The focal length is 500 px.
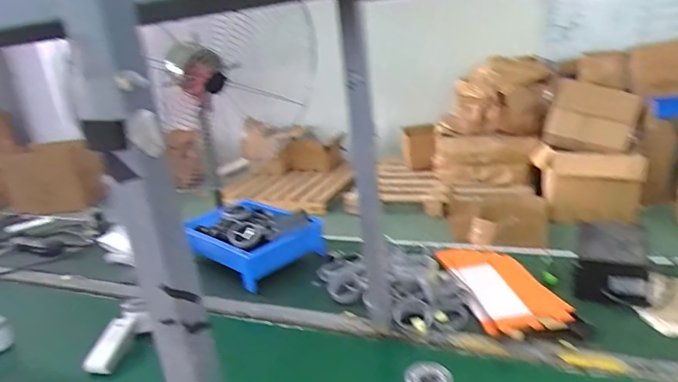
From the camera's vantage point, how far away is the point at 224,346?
2.813ft

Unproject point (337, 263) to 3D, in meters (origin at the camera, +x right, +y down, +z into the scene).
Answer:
(-0.003, 0.154, 1.059)

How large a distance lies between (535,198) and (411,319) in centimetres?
185.8

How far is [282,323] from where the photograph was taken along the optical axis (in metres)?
0.908

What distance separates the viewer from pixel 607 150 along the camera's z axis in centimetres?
250.1

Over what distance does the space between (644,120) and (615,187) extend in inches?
13.96

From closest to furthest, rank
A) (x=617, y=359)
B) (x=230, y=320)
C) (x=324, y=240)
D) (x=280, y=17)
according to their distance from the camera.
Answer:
(x=617, y=359) < (x=230, y=320) < (x=324, y=240) < (x=280, y=17)

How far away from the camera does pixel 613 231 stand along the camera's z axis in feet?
2.910

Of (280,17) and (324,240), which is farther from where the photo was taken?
(280,17)

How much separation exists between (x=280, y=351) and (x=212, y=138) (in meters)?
1.026

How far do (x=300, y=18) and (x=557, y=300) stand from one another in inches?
50.17

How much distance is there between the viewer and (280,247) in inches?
40.52

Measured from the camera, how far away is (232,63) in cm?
163.0

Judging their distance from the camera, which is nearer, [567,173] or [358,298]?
[358,298]

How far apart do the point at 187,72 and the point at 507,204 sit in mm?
1755

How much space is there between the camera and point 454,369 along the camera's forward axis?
0.872 meters

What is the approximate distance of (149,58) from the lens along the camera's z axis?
1.261 meters

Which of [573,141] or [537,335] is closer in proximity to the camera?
[537,335]

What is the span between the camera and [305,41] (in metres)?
1.794

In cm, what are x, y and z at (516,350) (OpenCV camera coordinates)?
(27.1, 24.4, 76.5)

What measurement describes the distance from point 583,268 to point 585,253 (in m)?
0.025

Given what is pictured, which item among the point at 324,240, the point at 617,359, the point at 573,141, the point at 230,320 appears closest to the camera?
the point at 617,359

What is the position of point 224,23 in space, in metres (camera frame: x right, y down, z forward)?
(-0.330, -0.484, 1.449)
